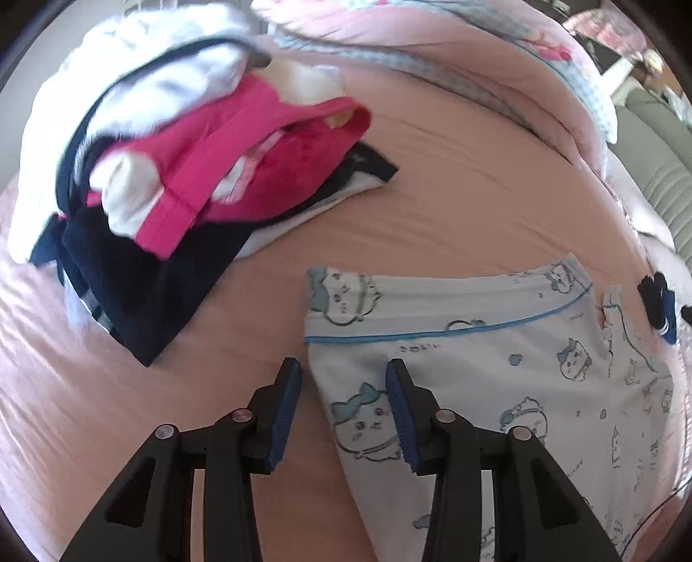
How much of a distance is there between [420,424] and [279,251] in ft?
0.338

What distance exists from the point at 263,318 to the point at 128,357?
0.231 ft

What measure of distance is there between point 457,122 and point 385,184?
0.747 ft

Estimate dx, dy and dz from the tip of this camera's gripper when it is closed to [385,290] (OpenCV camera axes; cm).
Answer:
(2.2, -3.7, 0.1)

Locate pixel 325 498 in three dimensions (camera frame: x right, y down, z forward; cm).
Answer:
(-0.7, 8.3, 8.5)

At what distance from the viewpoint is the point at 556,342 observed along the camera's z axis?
0.131m

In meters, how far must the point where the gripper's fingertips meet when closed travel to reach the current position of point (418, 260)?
0.071

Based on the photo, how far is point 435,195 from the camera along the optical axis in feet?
0.597

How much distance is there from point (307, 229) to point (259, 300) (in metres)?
0.049

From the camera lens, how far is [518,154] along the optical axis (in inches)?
11.15

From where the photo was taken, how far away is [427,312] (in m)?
0.130

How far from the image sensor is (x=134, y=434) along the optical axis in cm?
7.8

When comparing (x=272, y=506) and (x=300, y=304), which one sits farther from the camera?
(x=300, y=304)

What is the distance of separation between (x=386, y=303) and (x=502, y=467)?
90 mm

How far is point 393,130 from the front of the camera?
229 millimetres

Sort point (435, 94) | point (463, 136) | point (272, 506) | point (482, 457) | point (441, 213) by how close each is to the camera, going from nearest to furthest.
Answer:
point (482, 457), point (272, 506), point (441, 213), point (463, 136), point (435, 94)

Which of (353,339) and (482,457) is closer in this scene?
(482,457)

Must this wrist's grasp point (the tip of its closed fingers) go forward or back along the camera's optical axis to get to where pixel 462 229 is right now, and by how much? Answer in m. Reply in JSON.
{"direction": "forward", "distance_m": 0.038}

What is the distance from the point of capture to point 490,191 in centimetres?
20.6

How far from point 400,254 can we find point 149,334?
13.5cm

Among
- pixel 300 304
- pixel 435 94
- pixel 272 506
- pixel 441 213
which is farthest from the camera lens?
pixel 435 94

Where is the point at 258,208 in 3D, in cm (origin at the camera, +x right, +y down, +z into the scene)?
(-4.2, -4.4, 12.6)

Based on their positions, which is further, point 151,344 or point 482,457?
point 151,344

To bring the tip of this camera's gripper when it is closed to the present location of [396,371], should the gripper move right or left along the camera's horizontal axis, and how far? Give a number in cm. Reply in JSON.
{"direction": "right", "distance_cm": 2.1}

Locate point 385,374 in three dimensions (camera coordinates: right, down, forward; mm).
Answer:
(19, 35, 111)

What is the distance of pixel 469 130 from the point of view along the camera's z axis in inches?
10.98

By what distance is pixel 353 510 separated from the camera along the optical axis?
84mm
